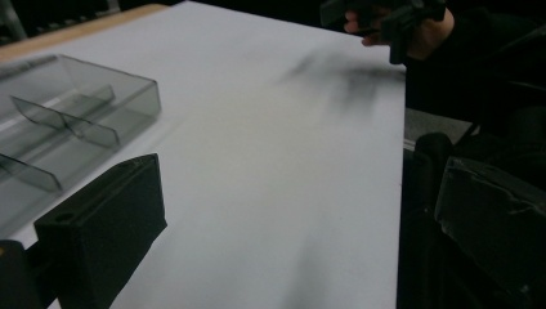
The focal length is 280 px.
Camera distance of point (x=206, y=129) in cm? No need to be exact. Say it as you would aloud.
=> Thirty centimetres.
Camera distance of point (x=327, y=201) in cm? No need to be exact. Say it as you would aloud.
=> Twenty-four centimetres.
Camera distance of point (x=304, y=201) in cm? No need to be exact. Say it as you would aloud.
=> Twenty-four centimetres.
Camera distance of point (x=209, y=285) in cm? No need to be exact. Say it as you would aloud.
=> Eighteen centimetres.
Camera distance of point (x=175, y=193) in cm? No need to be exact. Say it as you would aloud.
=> Twenty-three centimetres.
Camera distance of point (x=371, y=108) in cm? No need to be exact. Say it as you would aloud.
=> Thirty-seven centimetres.
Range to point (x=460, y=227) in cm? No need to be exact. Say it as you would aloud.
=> Eight centimetres.
